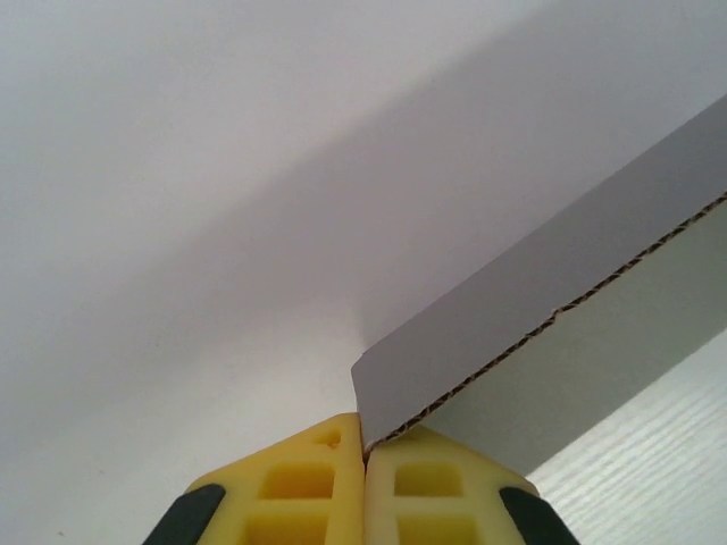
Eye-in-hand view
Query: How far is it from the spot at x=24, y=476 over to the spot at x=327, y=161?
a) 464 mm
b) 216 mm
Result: b
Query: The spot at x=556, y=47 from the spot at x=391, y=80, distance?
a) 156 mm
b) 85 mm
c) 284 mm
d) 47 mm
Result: b
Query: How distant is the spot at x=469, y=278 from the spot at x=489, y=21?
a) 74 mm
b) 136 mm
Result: b
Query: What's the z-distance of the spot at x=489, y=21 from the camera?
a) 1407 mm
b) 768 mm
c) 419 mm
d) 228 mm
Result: d
